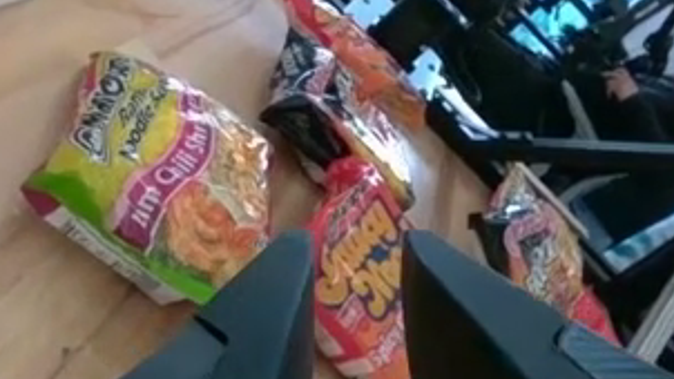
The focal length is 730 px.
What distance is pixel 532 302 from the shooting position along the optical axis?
8.3 centimetres

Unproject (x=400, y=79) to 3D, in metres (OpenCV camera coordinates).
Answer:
(0.052, -0.092, 0.598)

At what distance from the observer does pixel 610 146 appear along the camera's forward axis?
766 mm

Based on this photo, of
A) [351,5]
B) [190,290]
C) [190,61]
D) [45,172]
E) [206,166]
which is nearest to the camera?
[45,172]

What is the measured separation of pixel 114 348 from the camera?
27.0 centimetres

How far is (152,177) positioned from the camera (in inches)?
11.69

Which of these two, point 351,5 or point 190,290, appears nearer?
point 190,290

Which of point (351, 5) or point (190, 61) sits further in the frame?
point (351, 5)

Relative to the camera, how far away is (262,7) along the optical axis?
62.1 centimetres

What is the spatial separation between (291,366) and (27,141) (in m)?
0.27

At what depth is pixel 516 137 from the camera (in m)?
0.77

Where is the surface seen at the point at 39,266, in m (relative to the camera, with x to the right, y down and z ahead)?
(-0.112, 0.029, 0.266)

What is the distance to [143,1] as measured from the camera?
1.527 feet

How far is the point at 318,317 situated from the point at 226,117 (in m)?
0.11

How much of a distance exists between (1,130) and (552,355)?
27.9 centimetres

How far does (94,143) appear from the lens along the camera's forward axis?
10.76 inches

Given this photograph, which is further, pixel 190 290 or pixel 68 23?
pixel 68 23

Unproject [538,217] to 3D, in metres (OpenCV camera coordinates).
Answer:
(0.171, 0.023, 0.631)

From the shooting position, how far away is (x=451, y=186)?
2.249 feet

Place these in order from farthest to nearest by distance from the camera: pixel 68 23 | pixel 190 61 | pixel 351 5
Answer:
1. pixel 351 5
2. pixel 190 61
3. pixel 68 23

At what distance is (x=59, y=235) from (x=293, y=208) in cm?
17.6

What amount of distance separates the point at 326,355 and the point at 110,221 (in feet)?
0.41

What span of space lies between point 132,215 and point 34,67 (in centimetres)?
11.3
